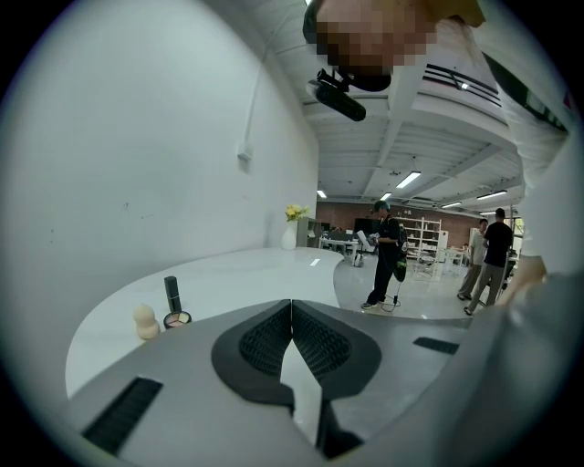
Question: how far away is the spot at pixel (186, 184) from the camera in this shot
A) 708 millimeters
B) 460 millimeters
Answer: B)

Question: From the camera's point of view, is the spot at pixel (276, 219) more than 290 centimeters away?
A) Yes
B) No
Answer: B)

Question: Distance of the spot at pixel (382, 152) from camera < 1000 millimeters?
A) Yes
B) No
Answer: B)

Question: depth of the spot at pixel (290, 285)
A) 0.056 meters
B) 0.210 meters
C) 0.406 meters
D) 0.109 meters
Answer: C)

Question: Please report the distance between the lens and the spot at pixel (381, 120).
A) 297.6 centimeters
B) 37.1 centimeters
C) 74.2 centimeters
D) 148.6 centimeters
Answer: D)

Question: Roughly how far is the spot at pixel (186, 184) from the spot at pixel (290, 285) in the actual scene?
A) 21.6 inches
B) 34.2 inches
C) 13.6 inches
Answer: A)

